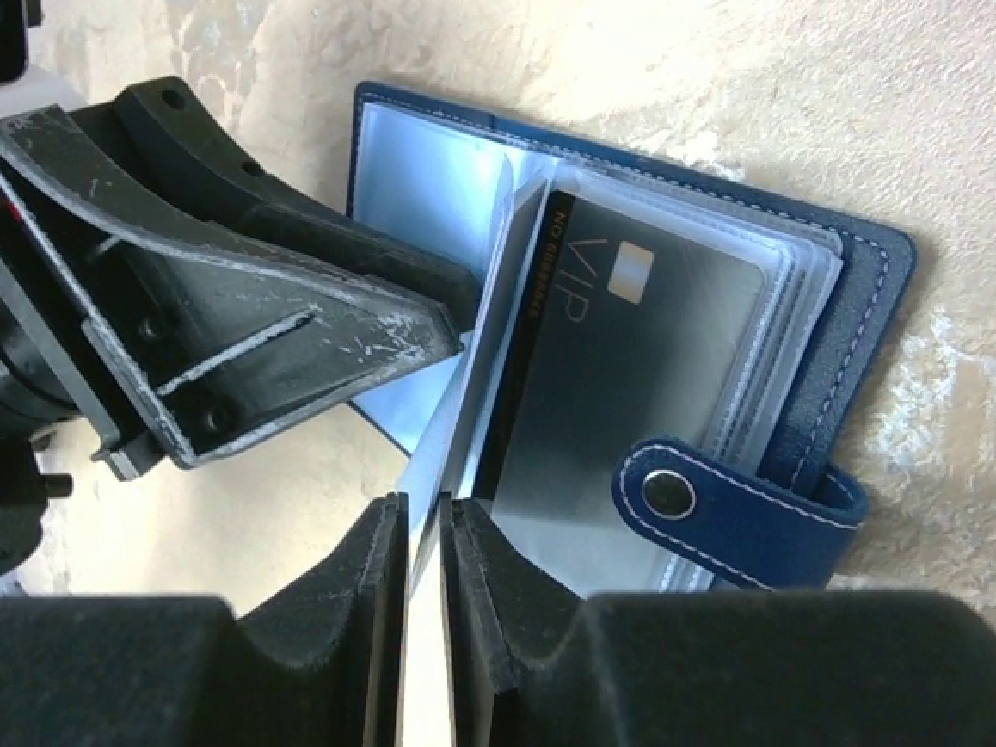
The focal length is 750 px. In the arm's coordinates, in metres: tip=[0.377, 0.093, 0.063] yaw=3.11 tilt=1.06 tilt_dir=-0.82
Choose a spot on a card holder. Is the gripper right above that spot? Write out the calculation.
Card holder: pixel (762, 524)
Where the gripper would land: (575, 438)
Gap right in the picture ≈ 0.054 m
Gap up in the picture ≈ -0.001 m
Picture right, in the arm's axes = (cos(yaw), sin(yaw)) = (cos(3.11), sin(3.11)) = (-1.000, 0.032)
Picture up, in the arm's axes = (-sin(yaw), cos(yaw)) = (-0.032, -1.000)
Move = gap right × picture right + gap up × picture up = 0.054 × (-1.000, 0.032) + (-0.001) × (-0.032, -1.000) = (-0.054, 0.003) m
Goal = tip + move = (0.377, 0.093) + (-0.054, 0.003) = (0.323, 0.096) m
Distance to move = √((-0.054)² + 0.003²) = 0.054 m
Lined up (within 0.02 m)? 0.054 ≥ 0.02, so no
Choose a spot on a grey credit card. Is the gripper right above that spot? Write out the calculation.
Grey credit card: pixel (637, 308)
Where the gripper would land: (575, 438)
Gap right in the picture ≈ 0.016 m
Gap up in the picture ≈ 0.032 m
Picture right, in the arm's axes = (cos(yaw), sin(yaw)) = (cos(3.11), sin(3.11)) = (-1.000, 0.032)
Picture up, in the arm's axes = (-sin(yaw), cos(yaw)) = (-0.032, -1.000)
Move = gap right × picture right + gap up × picture up = 0.016 × (-1.000, 0.032) + 0.032 × (-0.032, -1.000) = (-0.017, -0.031) m
Goal = tip + move = (0.377, 0.093) + (-0.017, -0.031) = (0.360, 0.062) m
Distance to move = √((-0.017)² + (-0.031)²) = 0.035 m
Lined up (within 0.02 m)? 0.035 ≥ 0.02, so no
